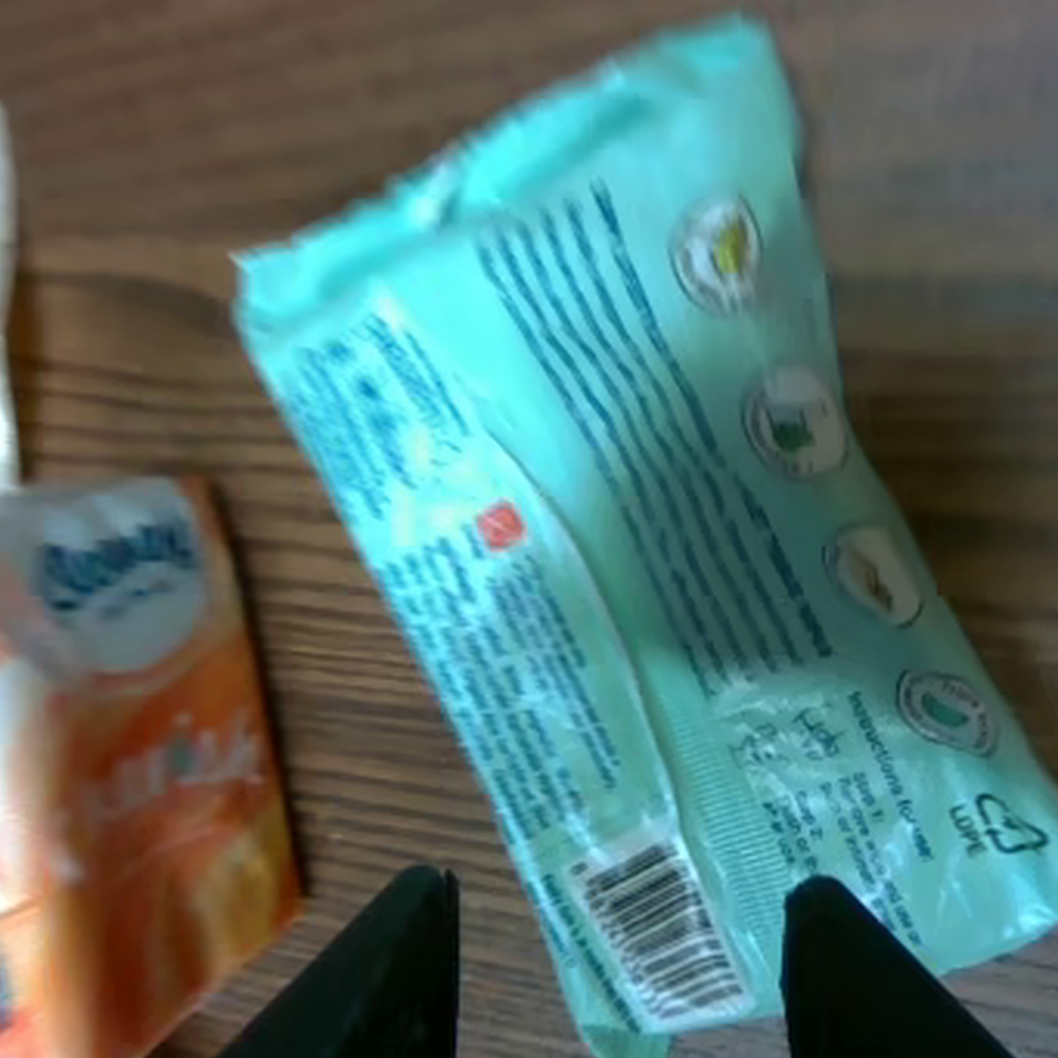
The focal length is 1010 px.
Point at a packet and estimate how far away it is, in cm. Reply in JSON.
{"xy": [538, 336], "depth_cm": 11.4}
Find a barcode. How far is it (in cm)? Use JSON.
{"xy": [643, 888], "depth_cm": 12.6}
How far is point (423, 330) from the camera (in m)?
0.12
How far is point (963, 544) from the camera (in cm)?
13.4
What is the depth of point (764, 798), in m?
0.12
